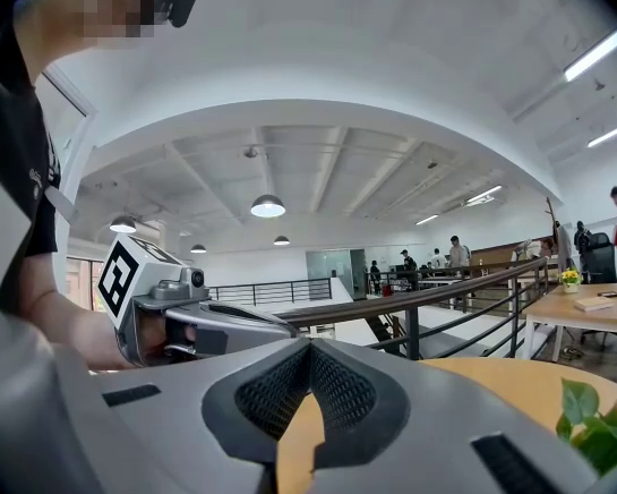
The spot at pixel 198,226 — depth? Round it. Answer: Roughly 595 centimeters
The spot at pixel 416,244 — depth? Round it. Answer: Roughly 633 centimeters
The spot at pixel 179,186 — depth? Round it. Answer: Roughly 364 centimeters
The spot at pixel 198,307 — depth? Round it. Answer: Roughly 14 centimeters
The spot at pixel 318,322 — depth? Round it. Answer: Roughly 70 centimeters
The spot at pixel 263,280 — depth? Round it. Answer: Roughly 611 centimeters
